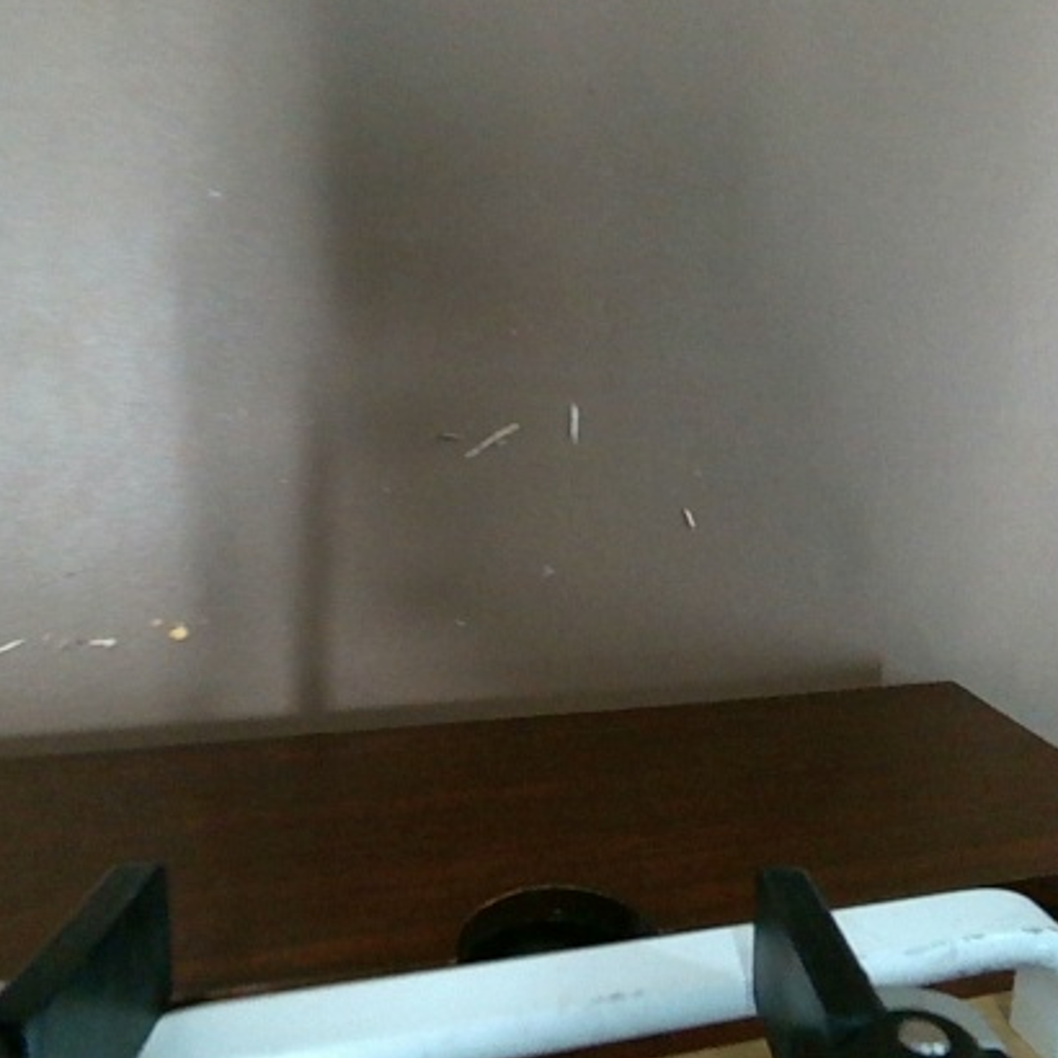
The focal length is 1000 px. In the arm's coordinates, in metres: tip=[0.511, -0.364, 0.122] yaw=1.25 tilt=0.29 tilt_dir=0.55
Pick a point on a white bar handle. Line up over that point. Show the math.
White bar handle: pixel (568, 1012)
Going straight down, the gripper lands at: (461, 895)
Gap right in the image: about 0.010 m
Gap up in the image: about -0.002 m
Image right, in the arm's axes = (cos(yaw), sin(yaw)) = (cos(1.25), sin(1.25)) = (0.315, 0.949)
Image up, in the arm's axes = (-sin(yaw), cos(yaw)) = (-0.949, 0.315)
Move = gap right * image right + gap up * image up = 0.010 * (0.315, 0.949) + (-0.002) * (-0.949, 0.315) = (0.005, 0.009) m
Target = tip + move = (0.511, -0.364) + (0.005, 0.009) = (0.516, -0.355) m
Distance to move = sqrt(0.005^2 + 0.009^2) = 0.010 m
Lined up already (within 0.02 m)? 0.010 < 0.02, so yes
